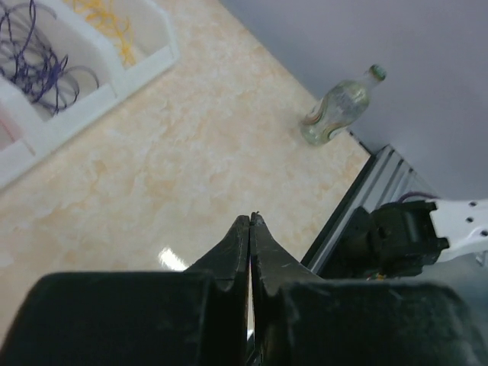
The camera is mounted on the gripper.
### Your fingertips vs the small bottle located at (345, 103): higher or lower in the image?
In the image, the fingertips appear lower than the small bottle located at (345, 103).

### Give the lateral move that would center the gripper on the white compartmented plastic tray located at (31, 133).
Approximately 0.221 m to the left.

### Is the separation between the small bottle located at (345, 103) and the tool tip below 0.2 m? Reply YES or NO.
NO

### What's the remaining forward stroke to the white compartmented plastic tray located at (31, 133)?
About 0.146 m, forward only.

